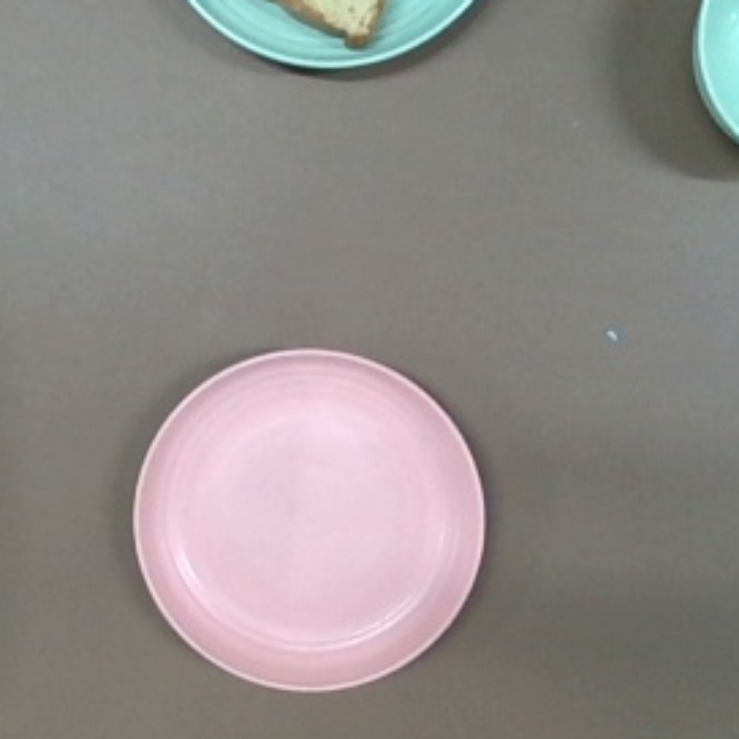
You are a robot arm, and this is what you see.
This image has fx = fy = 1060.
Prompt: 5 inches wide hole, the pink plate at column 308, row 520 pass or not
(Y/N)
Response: N

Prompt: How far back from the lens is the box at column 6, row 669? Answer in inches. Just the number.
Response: not in this picture

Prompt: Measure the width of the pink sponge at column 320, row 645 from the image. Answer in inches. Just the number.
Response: not in view

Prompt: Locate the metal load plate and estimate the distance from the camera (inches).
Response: can't see any metal load plate

